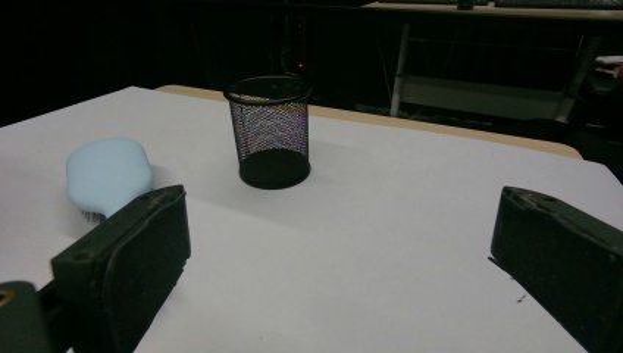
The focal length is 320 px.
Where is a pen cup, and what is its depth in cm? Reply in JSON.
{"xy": [284, 128], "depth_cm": 31.1}
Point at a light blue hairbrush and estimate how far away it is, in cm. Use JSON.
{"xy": [109, 168], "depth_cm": 30.5}
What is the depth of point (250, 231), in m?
0.290
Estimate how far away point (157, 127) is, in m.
0.484
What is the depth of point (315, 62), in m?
1.911
